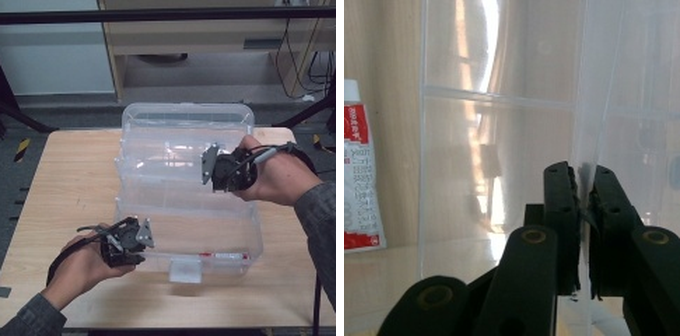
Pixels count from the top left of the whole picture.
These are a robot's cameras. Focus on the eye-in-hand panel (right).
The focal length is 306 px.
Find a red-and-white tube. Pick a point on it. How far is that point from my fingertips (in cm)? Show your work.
Where the fingertips would meet: at (573, 185), depth ≈ 11.2 cm
Red-and-white tube: at (357, 179), depth ≈ 23.5 cm
Forward = object depth - fingertip depth = 23.5 - 11.2 = 12.3 cm
Right of the fingertips ≈ -15.8 cm
Down from the fingertips ≈ 0.3 cm
Straight-line distance = √(forward² + right² + down²) = √(12.3² + (-15.8)² + 0.3²) = 20.0 cm
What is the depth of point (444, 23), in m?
0.263
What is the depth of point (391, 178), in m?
0.259
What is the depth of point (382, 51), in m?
0.245
